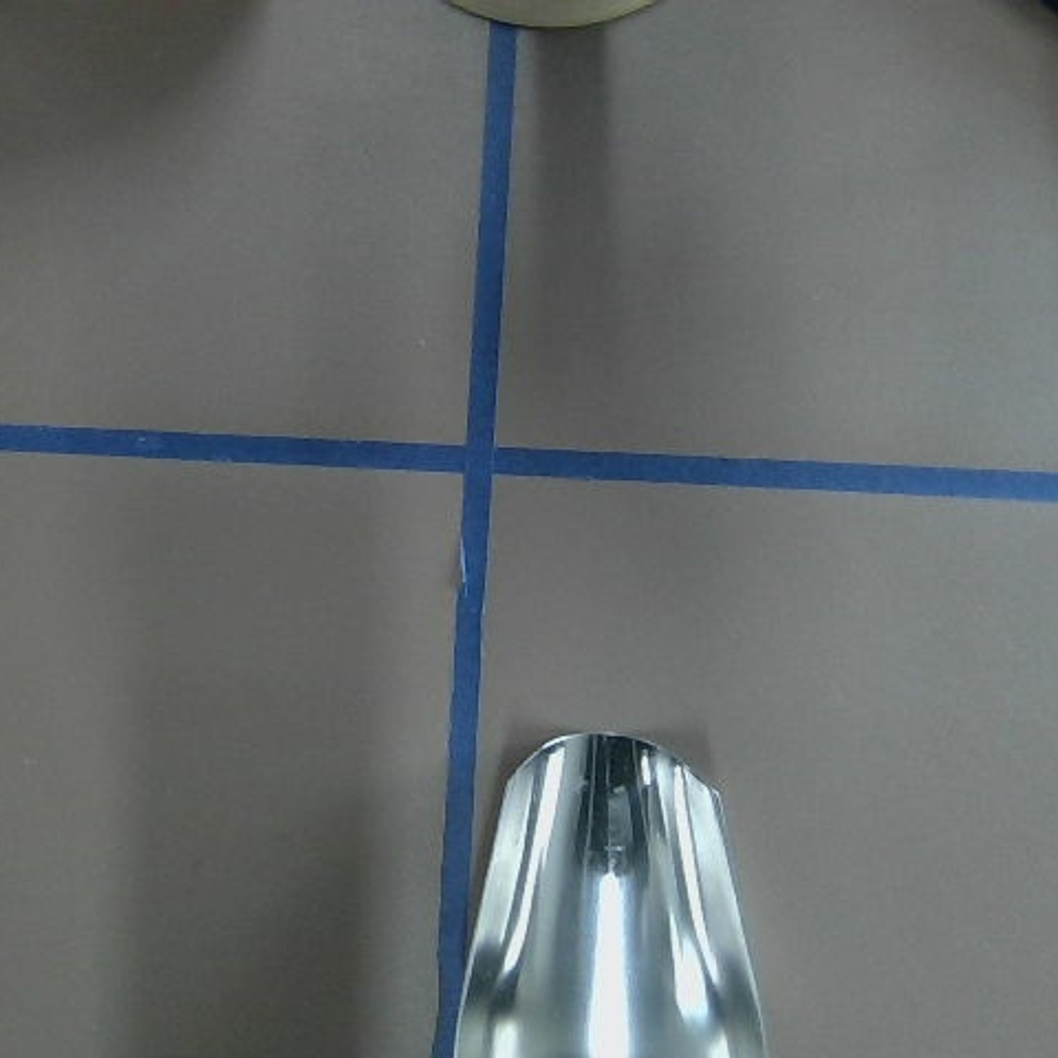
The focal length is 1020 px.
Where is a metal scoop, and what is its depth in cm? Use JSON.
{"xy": [611, 953], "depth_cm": 34.0}
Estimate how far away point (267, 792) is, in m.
0.370
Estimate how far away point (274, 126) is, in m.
0.377
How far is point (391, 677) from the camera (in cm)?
36.9
